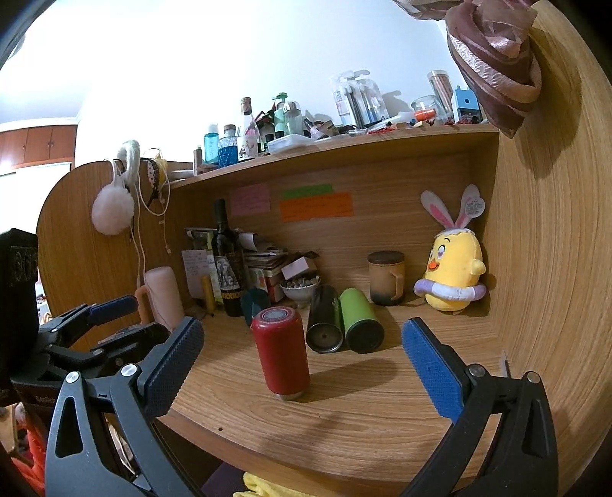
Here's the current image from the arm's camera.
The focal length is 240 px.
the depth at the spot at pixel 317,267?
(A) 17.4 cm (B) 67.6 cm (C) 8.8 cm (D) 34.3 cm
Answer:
B
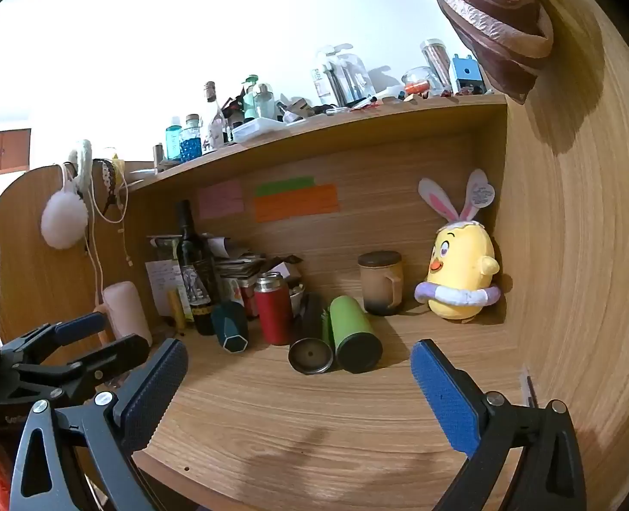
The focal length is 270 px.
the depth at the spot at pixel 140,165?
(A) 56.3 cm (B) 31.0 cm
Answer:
A
